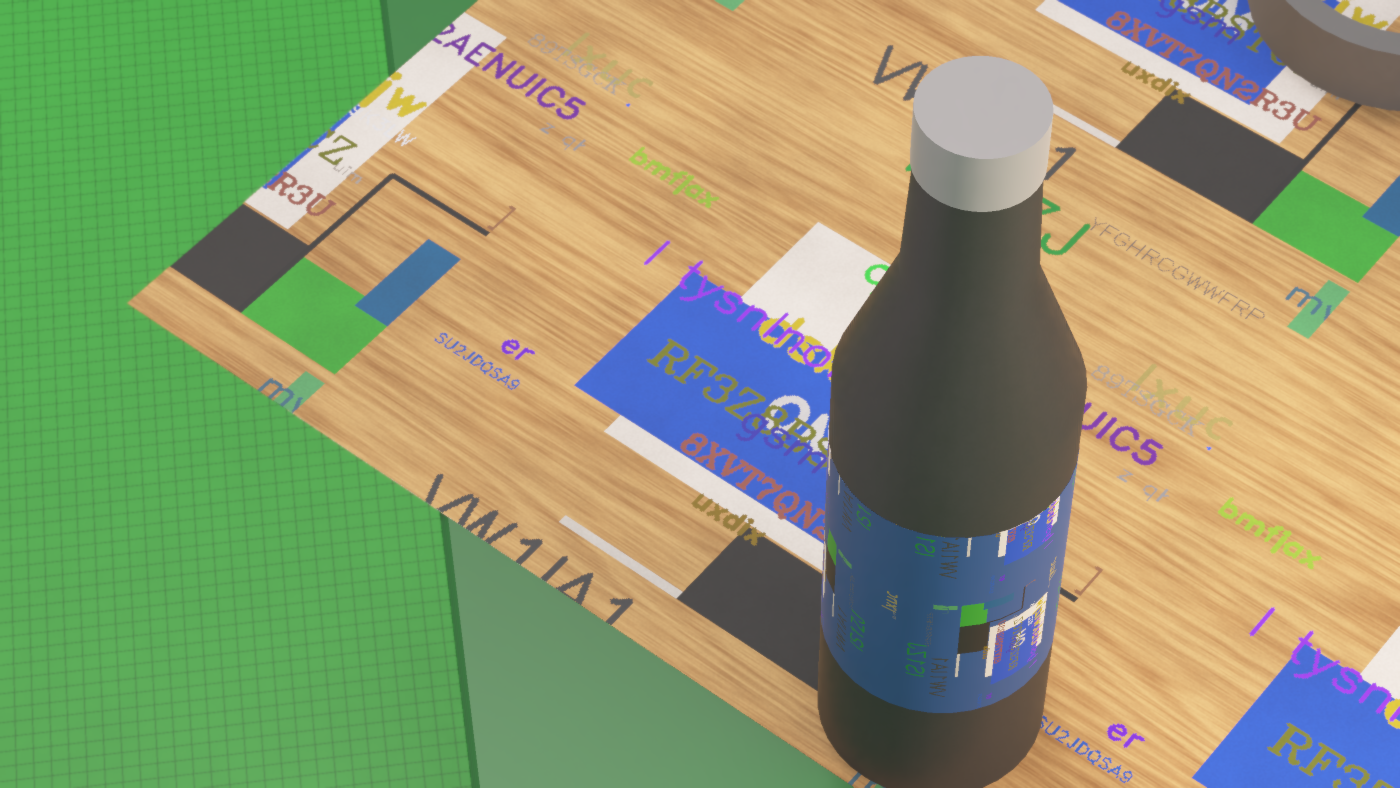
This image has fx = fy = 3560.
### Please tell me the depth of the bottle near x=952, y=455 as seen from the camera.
0.812 m or so.

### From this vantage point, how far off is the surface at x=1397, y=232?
I'd estimate 1.043 m.

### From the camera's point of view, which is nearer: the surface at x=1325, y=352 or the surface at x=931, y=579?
Should be the surface at x=931, y=579.

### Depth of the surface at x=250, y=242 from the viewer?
I'd estimate 1.041 m.

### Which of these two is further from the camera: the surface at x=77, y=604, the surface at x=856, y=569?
The surface at x=77, y=604, by depth.

